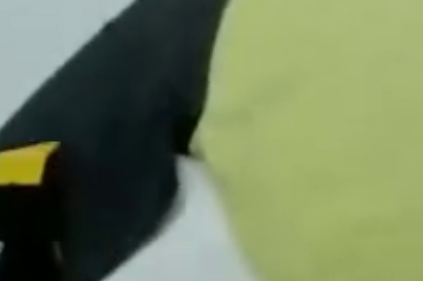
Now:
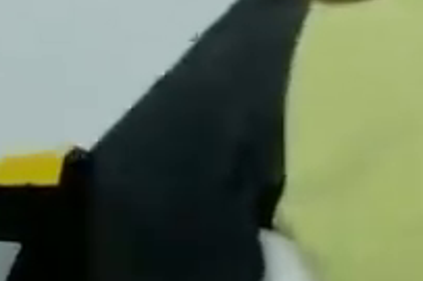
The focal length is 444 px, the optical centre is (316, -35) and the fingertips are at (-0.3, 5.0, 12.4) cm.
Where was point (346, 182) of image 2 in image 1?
[263, 118]
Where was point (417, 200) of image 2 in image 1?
[326, 138]
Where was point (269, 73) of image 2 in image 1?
[202, 20]
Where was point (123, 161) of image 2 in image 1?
[67, 94]
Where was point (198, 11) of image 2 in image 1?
out of view
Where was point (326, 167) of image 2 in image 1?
[244, 104]
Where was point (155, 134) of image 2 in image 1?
[97, 70]
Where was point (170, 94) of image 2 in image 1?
[115, 36]
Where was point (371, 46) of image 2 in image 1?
out of view
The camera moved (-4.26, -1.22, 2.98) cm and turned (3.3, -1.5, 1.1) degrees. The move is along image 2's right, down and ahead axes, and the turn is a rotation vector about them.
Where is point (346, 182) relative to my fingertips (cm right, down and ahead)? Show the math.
Match in image 1: (263, 118)
Lens distortion: too large to triangulate
Estimated depth ≈ 22.6 cm
Right of the camera ≈ 1.7 cm
Down from the camera ≈ 12.1 cm
Offset = (right, down, depth) − fingertips = (1.7, 12.1, 22.6) − (-0.3, 5.0, 12.4) = (2.0, 7.1, 10.2) cm
If I closed now, would that point be between the fingertips? no
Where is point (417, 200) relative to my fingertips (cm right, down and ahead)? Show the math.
Match in image 1: (326, 138)
Lens distortion: too large to triangulate
Estimated depth ≈ 21.8 cm
Right of the camera ≈ 5.7 cm
Down from the camera ≈ 13.1 cm
Offset = (right, down, depth) − fingertips = (5.7, 13.1, 21.8) − (-0.3, 5.0, 12.4) = (6.0, 8.1, 9.4) cm
If I closed now, would that point be between the fingertips? no
